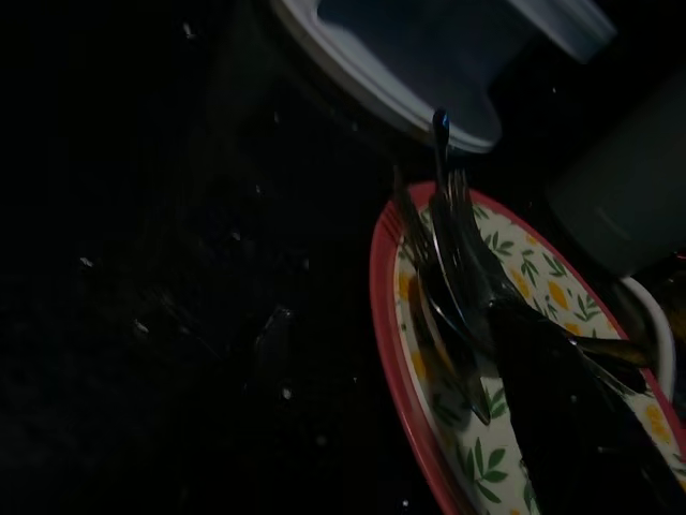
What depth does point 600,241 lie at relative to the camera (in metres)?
0.37

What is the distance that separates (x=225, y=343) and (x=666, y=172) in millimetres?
358

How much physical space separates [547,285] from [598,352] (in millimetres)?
60

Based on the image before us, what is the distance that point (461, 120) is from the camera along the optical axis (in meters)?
0.34

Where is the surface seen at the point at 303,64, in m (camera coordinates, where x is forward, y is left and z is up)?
(0.274, 0.028, 0.122)

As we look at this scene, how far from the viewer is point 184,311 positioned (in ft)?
0.43

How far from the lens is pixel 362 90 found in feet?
0.92

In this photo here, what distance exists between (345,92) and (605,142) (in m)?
0.24

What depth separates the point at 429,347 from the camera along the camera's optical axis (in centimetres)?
15.7

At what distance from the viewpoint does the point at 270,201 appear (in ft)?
0.60

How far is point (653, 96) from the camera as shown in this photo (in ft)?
1.15

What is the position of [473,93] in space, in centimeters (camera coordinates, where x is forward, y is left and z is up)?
(39.7, -11.5, 15.0)

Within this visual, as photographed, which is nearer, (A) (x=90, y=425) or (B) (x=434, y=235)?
(A) (x=90, y=425)

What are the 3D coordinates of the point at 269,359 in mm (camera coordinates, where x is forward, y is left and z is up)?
(95, 17, -22)

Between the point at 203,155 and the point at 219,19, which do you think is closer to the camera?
the point at 203,155

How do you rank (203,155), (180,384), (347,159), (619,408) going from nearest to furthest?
(619,408) → (180,384) → (203,155) → (347,159)

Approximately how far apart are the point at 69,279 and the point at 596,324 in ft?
0.93

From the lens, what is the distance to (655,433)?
234 millimetres

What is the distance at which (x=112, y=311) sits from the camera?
11.7 cm

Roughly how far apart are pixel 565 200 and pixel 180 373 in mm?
369

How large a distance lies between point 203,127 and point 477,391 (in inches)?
5.97

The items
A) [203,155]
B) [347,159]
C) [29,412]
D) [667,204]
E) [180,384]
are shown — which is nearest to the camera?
[29,412]

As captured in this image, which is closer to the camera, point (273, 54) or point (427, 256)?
point (427, 256)
